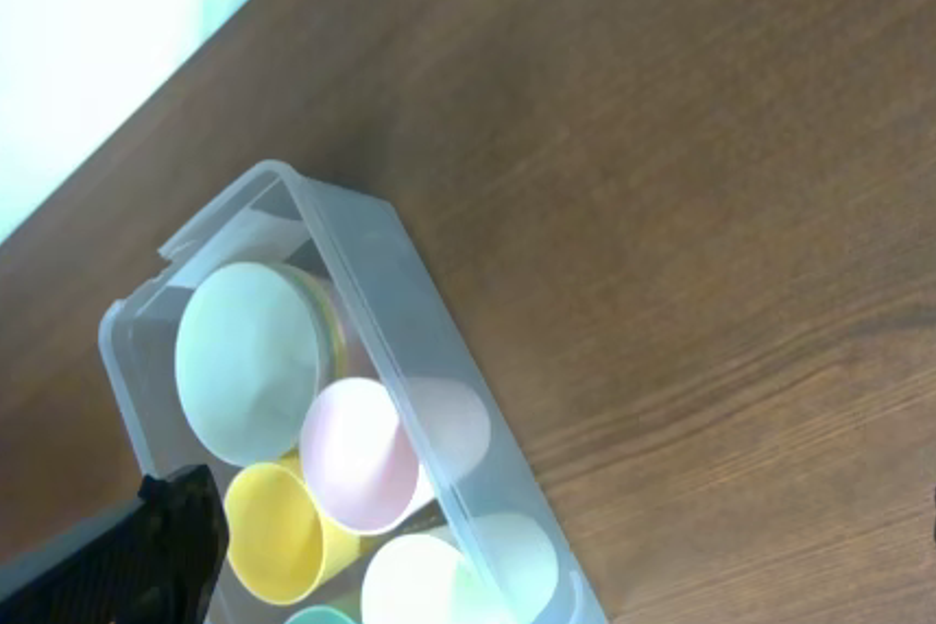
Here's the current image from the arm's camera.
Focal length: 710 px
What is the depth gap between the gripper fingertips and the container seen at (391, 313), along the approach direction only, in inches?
10.2 inches

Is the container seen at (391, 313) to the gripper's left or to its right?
Left

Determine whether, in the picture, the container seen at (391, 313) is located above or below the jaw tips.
Above

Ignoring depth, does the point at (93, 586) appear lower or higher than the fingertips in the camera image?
Lower

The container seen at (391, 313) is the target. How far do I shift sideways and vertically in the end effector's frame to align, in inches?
Left 3.7 inches, then down 4.8 inches

